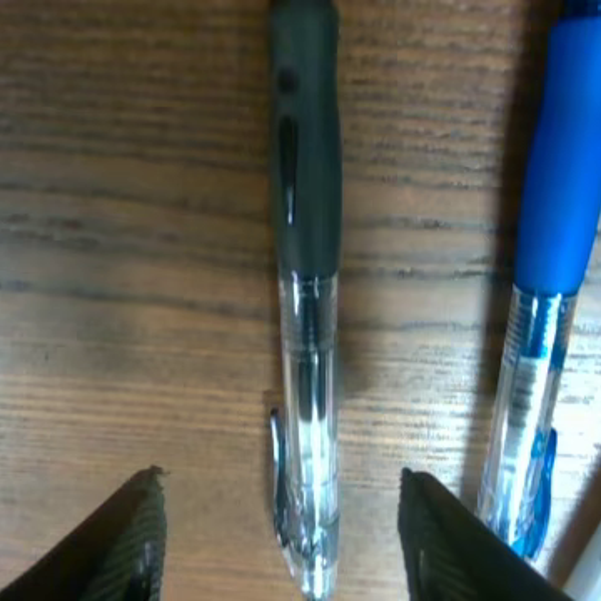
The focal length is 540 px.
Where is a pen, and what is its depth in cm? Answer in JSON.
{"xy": [593, 34], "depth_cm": 7.5}
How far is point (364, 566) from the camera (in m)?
0.132
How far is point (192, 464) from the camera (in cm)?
12.2
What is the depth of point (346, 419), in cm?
11.5
